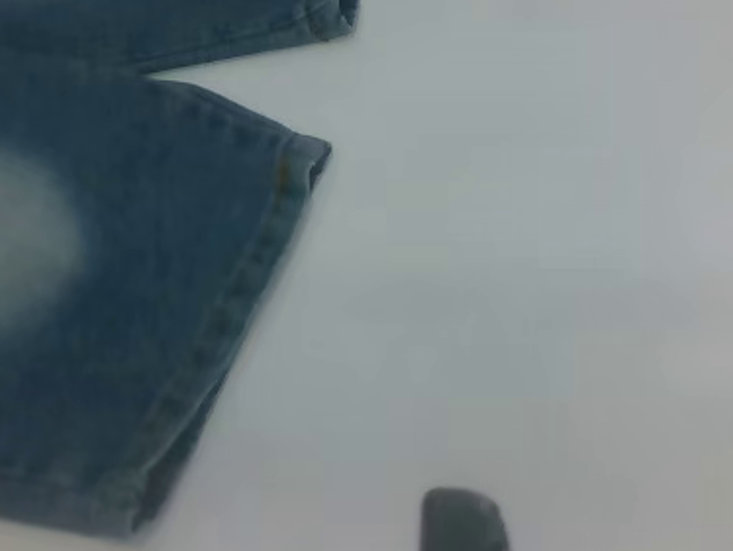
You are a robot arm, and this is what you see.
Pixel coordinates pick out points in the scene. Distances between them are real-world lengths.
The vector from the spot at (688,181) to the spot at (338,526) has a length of 20.6 cm.
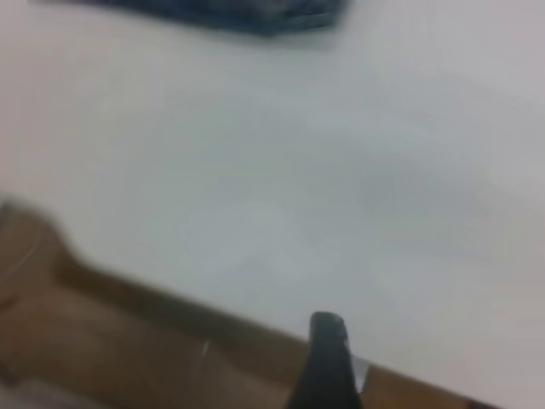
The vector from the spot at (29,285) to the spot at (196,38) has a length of 24.5 cm.
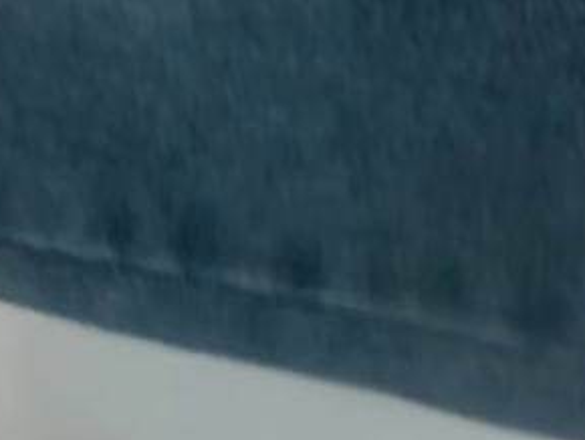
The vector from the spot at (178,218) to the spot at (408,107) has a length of 5.1 cm.
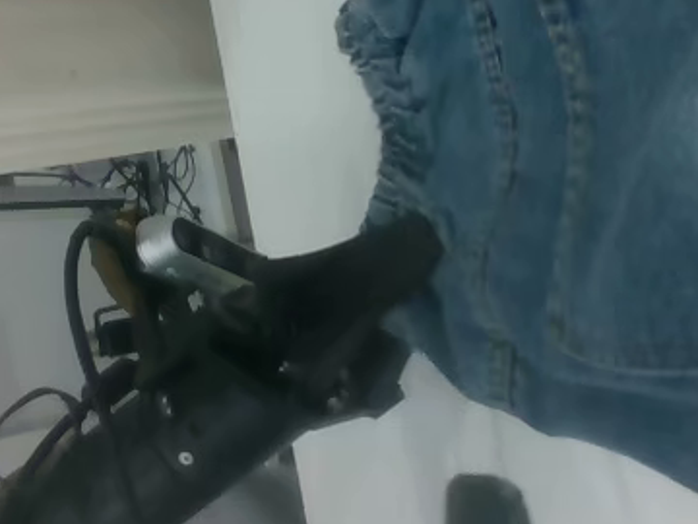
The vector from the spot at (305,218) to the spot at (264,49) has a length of 12.1 cm.
